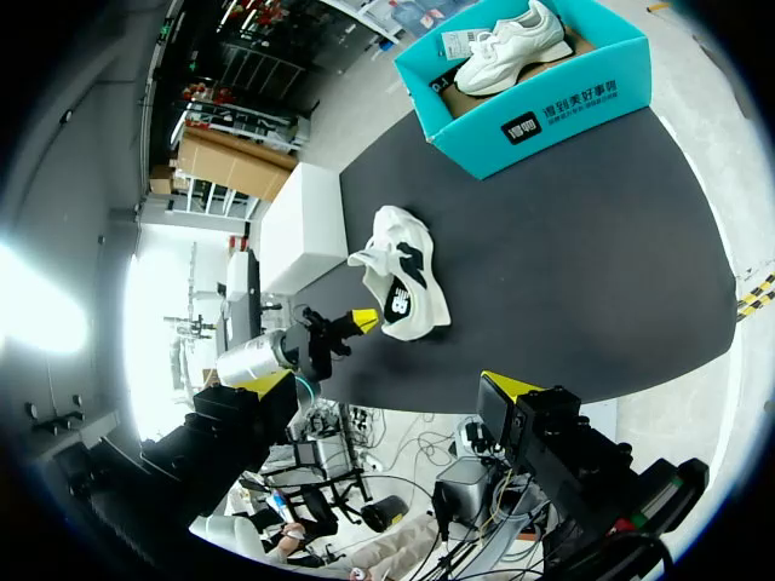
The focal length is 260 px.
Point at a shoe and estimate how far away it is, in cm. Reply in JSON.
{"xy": [400, 274], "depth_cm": 43.2}
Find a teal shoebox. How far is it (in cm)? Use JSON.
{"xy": [533, 102], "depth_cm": 23.3}
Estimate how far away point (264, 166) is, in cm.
285.0
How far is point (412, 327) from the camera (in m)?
0.422
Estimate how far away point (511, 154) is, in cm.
34.7
